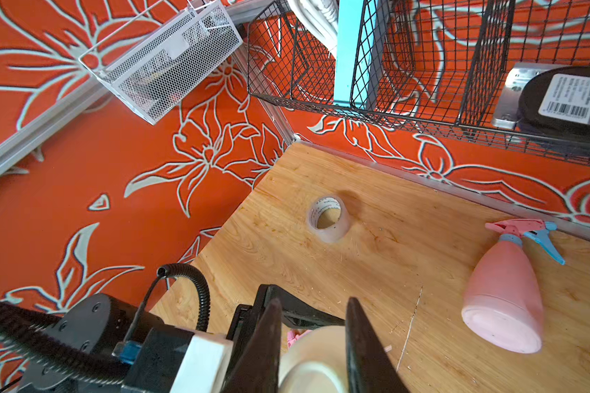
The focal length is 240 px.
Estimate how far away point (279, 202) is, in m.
0.67
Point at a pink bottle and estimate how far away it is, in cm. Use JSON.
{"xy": [503, 310], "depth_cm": 28.3}
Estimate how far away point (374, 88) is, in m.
0.28
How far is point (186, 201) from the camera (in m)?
0.67
